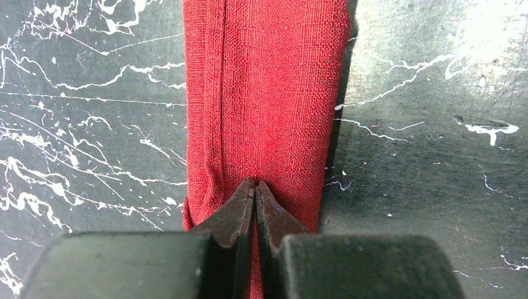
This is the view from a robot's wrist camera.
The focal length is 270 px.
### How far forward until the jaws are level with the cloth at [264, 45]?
To be level with the cloth at [264, 45], the gripper must still advance 3.9 centimetres.

